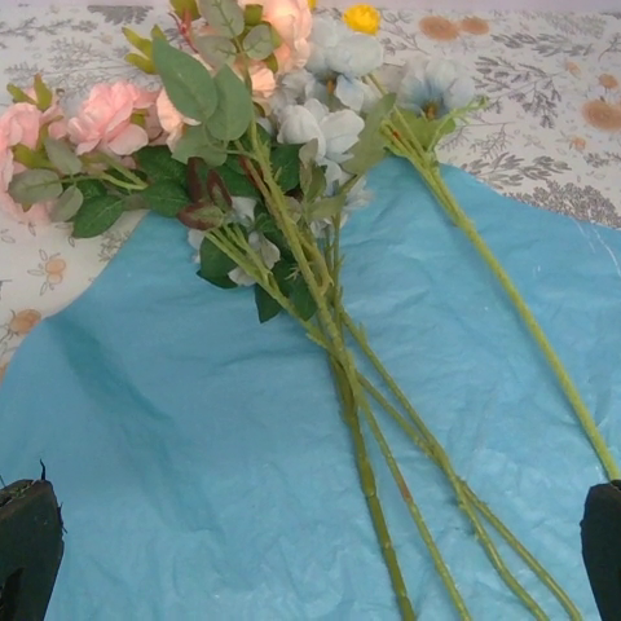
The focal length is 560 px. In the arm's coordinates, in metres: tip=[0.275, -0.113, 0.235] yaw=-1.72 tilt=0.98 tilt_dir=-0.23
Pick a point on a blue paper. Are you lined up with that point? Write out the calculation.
Blue paper: pixel (167, 400)
Going straight down, the gripper lands at: (270, 601)
Error right in the image ≈ -0.066 m
Error up in the image ≈ 0.107 m
Image right, in the arm's axes = (cos(yaw), sin(yaw)) = (cos(-1.72), sin(-1.72)) = (-0.149, -0.989)
Image up, in the arm's axes = (-sin(yaw), cos(yaw)) = (0.989, -0.149)
Move = error right * image right + error up * image up = -0.066 * (-0.149, -0.989) + 0.107 * (0.989, -0.149) = (0.116, 0.049) m
New position = tip + move = (0.275, -0.113) + (0.116, 0.049) = (0.391, -0.064) m
Distance to move = sqrt(0.116^2 + 0.049^2) = 0.126 m
Lined up (within 0.02 m)? 0.126 >= 0.02, so no
